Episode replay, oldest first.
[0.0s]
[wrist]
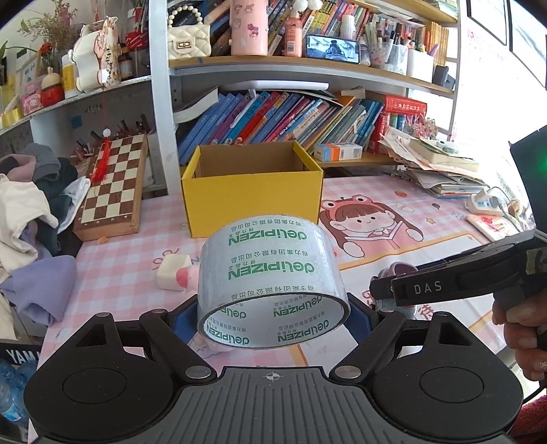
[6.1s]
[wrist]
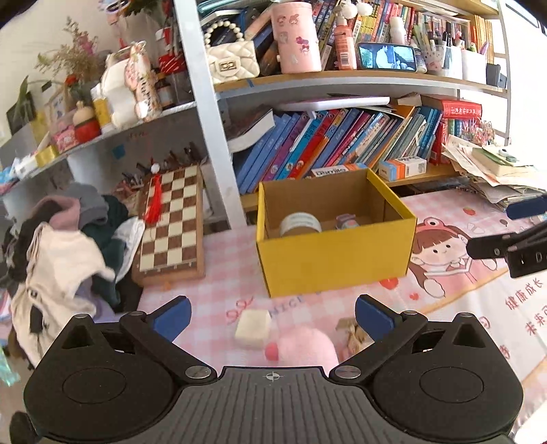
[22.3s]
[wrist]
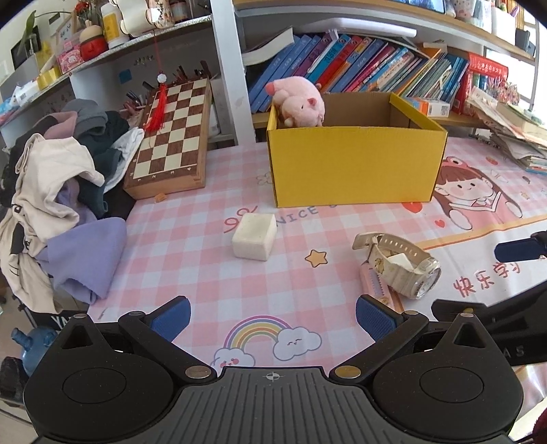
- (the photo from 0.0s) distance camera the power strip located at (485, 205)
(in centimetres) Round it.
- 54 centimetres
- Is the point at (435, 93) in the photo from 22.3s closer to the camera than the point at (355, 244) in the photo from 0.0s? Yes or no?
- no
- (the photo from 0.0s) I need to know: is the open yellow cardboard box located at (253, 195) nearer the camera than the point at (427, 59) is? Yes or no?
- yes
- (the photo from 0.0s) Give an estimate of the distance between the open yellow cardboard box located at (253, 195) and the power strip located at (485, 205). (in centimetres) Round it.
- 66 centimetres
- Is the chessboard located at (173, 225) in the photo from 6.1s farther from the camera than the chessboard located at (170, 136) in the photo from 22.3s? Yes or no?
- yes
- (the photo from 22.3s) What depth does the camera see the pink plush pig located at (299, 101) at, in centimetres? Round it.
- 32 centimetres
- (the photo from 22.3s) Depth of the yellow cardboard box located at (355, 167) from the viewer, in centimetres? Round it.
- 31 centimetres
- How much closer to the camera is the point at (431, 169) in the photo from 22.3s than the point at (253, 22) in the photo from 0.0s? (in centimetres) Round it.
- 11 centimetres
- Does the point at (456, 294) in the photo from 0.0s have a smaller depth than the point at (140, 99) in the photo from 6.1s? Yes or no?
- yes
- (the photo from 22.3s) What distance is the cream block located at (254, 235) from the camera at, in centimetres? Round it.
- 29 centimetres
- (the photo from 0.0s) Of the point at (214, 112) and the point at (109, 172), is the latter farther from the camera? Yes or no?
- no
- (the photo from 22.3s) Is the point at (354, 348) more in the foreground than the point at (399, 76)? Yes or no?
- yes
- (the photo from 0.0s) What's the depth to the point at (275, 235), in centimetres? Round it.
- 11 centimetres
